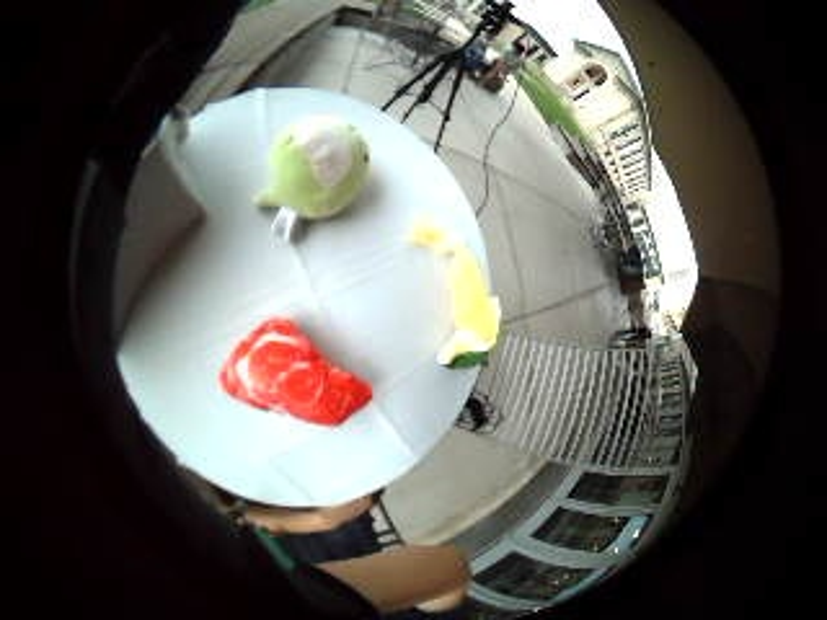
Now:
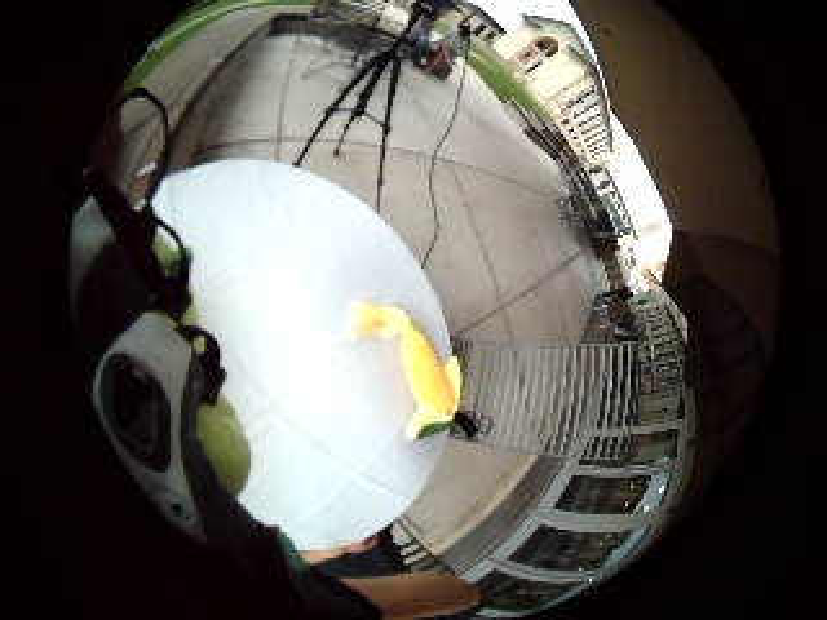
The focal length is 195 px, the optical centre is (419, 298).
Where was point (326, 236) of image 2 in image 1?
[402, 165]
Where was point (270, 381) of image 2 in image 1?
[321, 254]
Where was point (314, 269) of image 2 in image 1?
[388, 183]
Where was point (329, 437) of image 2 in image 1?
[360, 333]
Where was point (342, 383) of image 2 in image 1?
[390, 280]
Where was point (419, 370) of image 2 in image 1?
[465, 289]
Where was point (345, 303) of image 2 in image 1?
[408, 215]
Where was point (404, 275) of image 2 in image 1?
[460, 214]
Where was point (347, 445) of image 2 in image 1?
[375, 350]
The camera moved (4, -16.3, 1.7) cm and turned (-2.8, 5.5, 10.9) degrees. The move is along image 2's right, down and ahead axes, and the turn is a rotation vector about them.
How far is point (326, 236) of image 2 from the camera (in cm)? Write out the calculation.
Match in image 1: (402, 165)
Lens distortion: too large to triangulate
Depth: about 30.5 cm
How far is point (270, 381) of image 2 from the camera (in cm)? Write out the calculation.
Match in image 1: (321, 254)
Lens distortion: too large to triangulate
Depth: about 22.2 cm
